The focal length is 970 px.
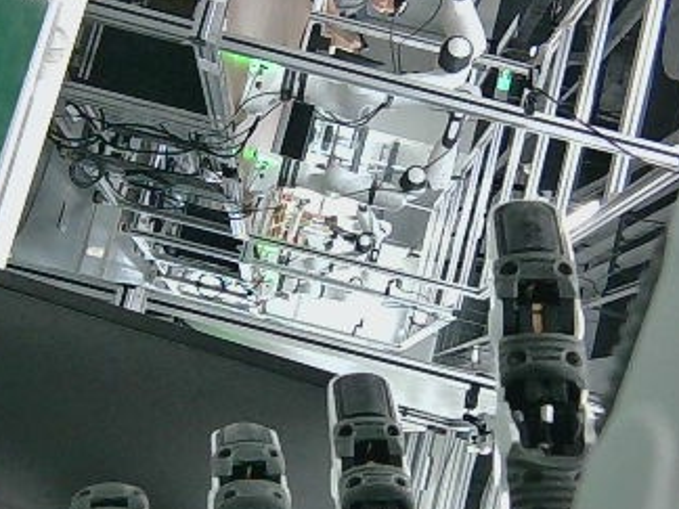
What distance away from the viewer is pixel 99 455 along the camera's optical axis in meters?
0.588

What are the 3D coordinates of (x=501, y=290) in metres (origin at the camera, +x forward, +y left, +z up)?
(0.197, -0.033, -0.007)

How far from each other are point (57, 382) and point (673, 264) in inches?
21.80

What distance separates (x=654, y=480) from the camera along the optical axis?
6.9 cm

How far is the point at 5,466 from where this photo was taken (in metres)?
0.590

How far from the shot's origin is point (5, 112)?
0.244 m

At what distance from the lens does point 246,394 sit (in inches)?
19.63

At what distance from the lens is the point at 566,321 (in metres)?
0.191

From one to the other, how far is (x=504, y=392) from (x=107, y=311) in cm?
31.2

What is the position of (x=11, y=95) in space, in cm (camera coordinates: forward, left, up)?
(24.5, 8.3, 4.0)

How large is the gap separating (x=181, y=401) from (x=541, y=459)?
0.373 meters

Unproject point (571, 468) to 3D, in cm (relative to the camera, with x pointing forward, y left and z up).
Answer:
(18.1, -4.3, -4.0)

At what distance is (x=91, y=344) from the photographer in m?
0.494

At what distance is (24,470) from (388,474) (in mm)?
430

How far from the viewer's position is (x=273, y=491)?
214mm

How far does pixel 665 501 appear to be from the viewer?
0.223ft

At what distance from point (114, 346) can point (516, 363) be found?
0.334 meters
